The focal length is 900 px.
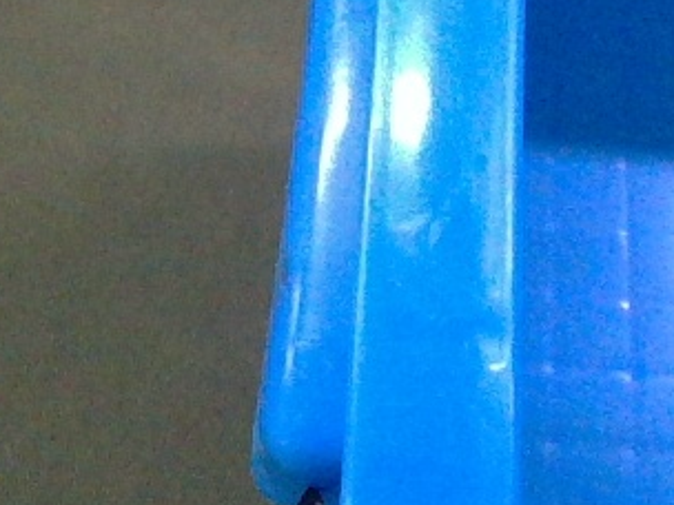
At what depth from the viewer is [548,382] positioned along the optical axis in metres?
0.249

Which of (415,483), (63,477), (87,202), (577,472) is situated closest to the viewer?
(415,483)

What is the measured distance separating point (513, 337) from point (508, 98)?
0.079 feet

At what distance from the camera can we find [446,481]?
7.3 centimetres

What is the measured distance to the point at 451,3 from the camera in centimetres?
9.0

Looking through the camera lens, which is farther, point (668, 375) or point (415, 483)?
point (668, 375)

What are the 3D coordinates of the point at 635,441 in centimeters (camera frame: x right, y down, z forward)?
(8.1, 5.2, 24.2)

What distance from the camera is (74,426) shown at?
305 mm

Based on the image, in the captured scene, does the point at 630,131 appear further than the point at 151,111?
No

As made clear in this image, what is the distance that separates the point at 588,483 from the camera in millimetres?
237

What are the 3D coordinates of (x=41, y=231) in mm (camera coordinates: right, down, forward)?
(-117, -8, 352)

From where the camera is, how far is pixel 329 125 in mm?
88

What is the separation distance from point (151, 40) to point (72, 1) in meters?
0.052

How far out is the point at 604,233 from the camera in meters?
0.270

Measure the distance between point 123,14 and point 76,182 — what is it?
0.356 ft

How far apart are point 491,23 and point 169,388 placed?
0.247 m

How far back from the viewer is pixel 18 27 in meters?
0.428

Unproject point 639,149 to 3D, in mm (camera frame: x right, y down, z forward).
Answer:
(94, -32, 284)

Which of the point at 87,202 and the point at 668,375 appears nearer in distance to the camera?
the point at 668,375

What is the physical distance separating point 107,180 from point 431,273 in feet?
1.014

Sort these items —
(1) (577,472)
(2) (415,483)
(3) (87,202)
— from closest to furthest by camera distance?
(2) (415,483)
(1) (577,472)
(3) (87,202)

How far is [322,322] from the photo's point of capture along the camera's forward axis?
8.0 cm

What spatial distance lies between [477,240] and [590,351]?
0.606 feet
